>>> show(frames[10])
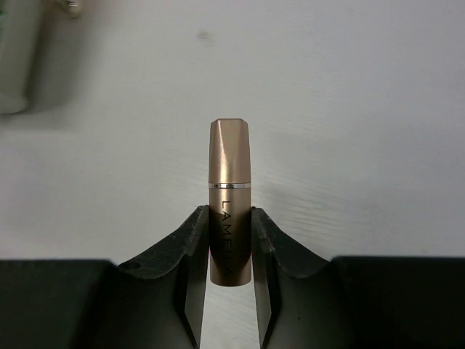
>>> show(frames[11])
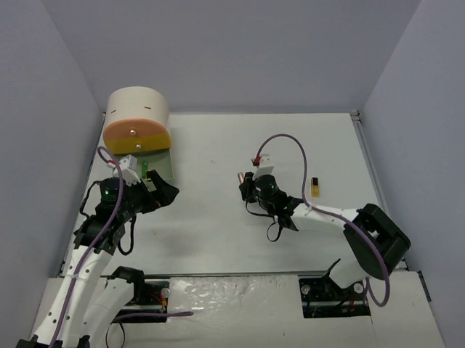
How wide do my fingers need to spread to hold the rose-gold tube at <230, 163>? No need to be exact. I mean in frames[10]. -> 2 centimetres.
